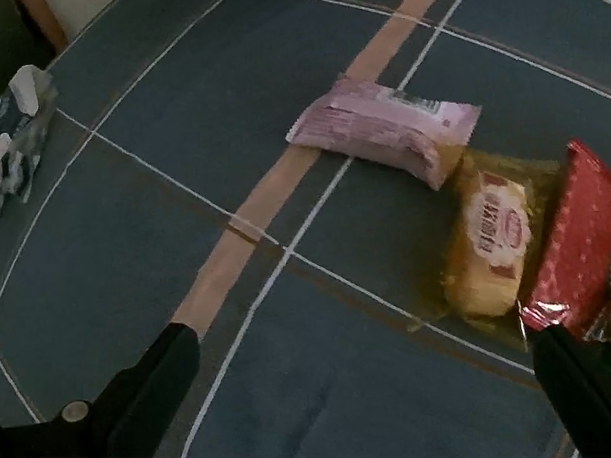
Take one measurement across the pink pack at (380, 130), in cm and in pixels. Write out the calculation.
Actual size ~ 4.6 cm
Edges: (371, 161), (394, 90)
Size in pixels = sqrt((394 - 371)**2 + (161 - 90)**2) = 75 px
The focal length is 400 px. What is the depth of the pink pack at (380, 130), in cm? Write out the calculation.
Distance = focal length * actual size / size in pixels = 400 * 4.6 / 75 = 24.5 cm
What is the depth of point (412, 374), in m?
0.197
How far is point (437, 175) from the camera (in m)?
0.226
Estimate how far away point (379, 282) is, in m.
0.220
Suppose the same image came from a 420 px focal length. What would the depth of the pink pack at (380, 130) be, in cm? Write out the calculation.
Distance = focal length * actual size / size in pixels = 420 * 4.6 / 75 = 25.8 cm
